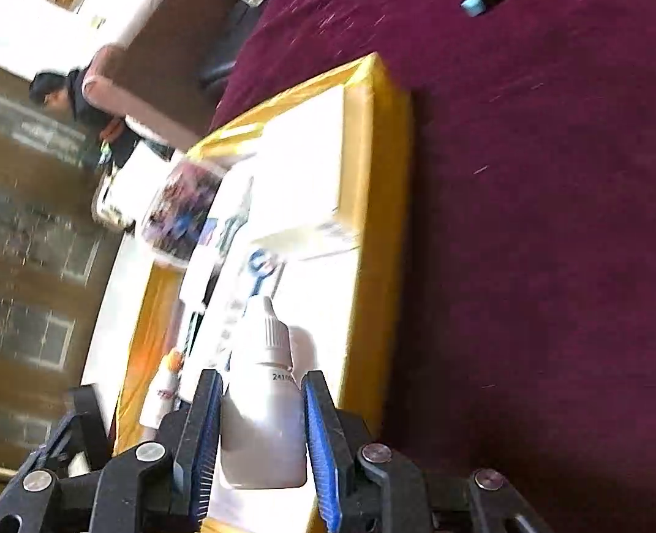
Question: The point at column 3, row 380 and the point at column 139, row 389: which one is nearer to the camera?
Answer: point at column 139, row 389

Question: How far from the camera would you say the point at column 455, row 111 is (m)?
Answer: 0.22

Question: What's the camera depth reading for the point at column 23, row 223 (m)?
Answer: 2.18

